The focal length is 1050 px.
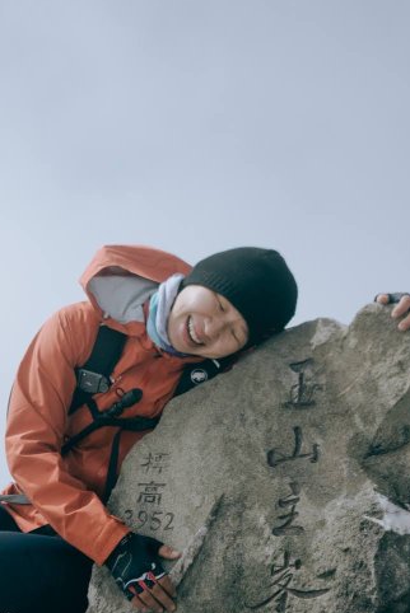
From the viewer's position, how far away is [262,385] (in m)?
3.56

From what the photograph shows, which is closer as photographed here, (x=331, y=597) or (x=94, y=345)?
(x=331, y=597)

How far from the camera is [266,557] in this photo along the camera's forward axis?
126 inches

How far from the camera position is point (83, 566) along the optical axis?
136 inches

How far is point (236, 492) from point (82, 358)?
0.73 meters

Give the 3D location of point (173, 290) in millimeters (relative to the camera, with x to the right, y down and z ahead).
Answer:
(-106, -51, 3543)

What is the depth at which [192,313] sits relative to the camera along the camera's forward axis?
347 centimetres

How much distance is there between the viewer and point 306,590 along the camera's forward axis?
10.2 feet

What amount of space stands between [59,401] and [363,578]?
118cm

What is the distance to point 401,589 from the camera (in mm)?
3032

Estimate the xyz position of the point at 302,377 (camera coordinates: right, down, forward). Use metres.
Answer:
(0.33, 0.24, 3.54)

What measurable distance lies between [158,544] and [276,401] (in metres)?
0.62

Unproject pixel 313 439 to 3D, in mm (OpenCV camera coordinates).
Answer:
(354, 437, 3424)

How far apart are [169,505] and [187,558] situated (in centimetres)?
22

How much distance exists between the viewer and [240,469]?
3.40 metres

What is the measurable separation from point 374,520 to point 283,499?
0.33 m

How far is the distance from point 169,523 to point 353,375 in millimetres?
774

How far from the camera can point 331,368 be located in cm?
354

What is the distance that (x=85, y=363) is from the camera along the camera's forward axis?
3.63 metres
